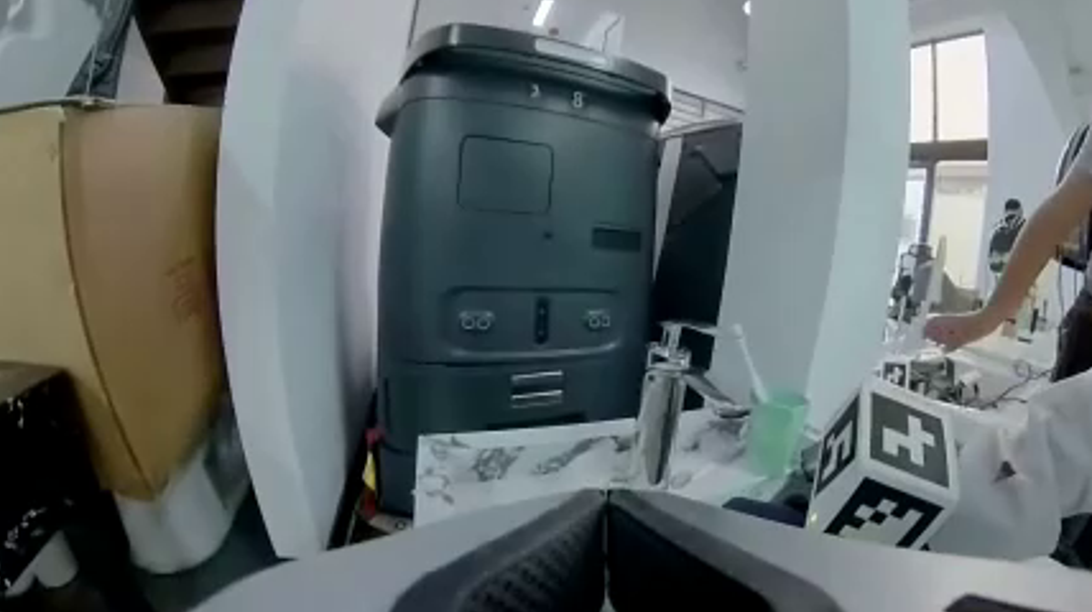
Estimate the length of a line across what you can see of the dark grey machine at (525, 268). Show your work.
True size ≈ 50.5 cm
Endpoints: (382, 267), (653, 269)
Size in the image = √((653 - 382)² + (269 - 267)²) = 271 px
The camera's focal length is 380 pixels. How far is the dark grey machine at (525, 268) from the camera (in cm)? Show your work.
Distance = focal length · true size / size in the image = 380 · 50.5 / 271 = 70.8 cm
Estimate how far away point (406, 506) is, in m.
0.664
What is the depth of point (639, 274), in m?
0.766
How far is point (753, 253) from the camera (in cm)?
66.1
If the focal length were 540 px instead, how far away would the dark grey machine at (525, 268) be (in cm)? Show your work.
Distance = focal length · true size / size in the image = 540 · 50.5 / 271 = 100.6 cm
